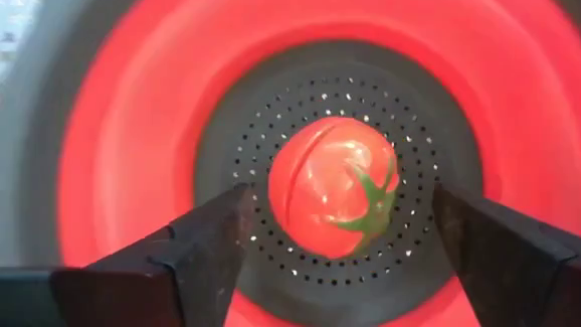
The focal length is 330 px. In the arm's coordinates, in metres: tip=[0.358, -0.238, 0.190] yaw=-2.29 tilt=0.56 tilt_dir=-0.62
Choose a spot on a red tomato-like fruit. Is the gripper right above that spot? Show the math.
Red tomato-like fruit: at (349, 155)
Where the gripper would land: (349, 202)
Gap right in the image ≈ 0.001 m
Gap up in the image ≈ 0.021 m
Image right, in the arm's axes = (cos(yaw), sin(yaw)) = (cos(-2.29), sin(-2.29)) = (-0.659, -0.752)
Image up, in the arm's axes = (-sin(yaw), cos(yaw)) = (0.752, -0.659)
Move = gap right × image right + gap up × image up = 0.001 × (-0.659, -0.752) + 0.021 × (0.752, -0.659) = (0.015, -0.015) m
New position = tip + move = (0.358, -0.238) + (0.015, -0.015) = (0.373, -0.253) m
Distance to move = √(0.015² + (-0.015)²) = 0.021 m
Lined up (within 0.02 m)? 0.021 ≥ 0.02, so no
